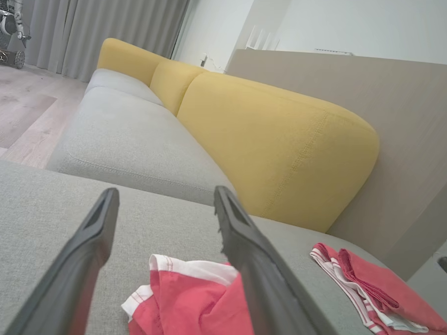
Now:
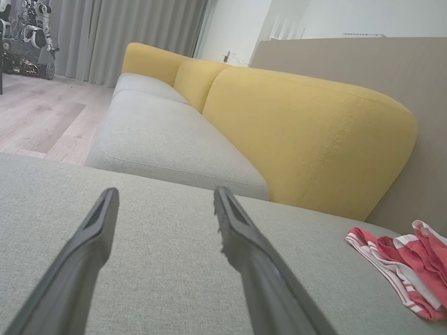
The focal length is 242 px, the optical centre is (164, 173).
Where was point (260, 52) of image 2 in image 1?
[235, 60]
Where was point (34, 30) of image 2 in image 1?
[4, 15]
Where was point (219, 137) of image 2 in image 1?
[191, 142]
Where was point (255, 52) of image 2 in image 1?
[231, 59]
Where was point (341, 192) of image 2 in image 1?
[306, 204]
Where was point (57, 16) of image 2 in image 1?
[30, 3]
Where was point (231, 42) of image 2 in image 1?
[209, 46]
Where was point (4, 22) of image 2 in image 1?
out of view
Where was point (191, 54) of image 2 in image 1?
[169, 54]
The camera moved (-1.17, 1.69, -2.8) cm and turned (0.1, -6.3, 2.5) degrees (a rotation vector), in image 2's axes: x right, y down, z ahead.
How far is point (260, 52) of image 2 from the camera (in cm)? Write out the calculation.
Match in image 1: (235, 60)
Lens distortion: small
Without the rotation = (235, 60) rotated by (-0.1, 6.3, -2.5) degrees = (260, 52)
Shift in x = 260 - 260 = 0 px, too small to triangulate
Estimated depth ≈ 170.6 cm
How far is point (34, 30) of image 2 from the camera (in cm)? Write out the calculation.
Match in image 1: (4, 15)
Lens distortion: too large to triangulate
Estimated depth ≈ 277.4 cm
